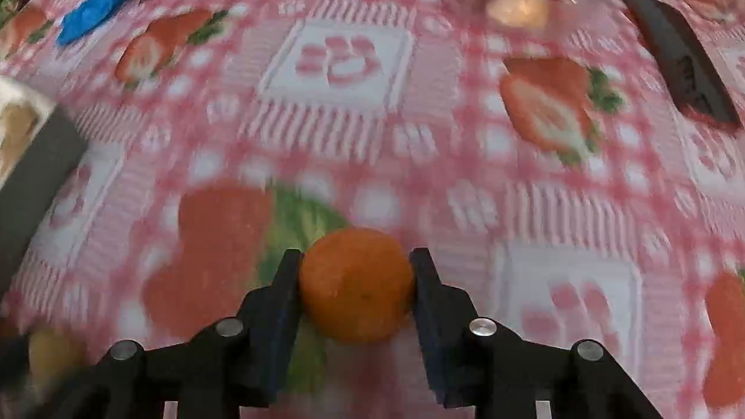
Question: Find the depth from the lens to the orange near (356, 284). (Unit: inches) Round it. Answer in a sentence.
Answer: The orange near (356, 284) has a depth from the camera of 4in.

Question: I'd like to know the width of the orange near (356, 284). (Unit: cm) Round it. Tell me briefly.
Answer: The orange near (356, 284) is roughly 3cm across.

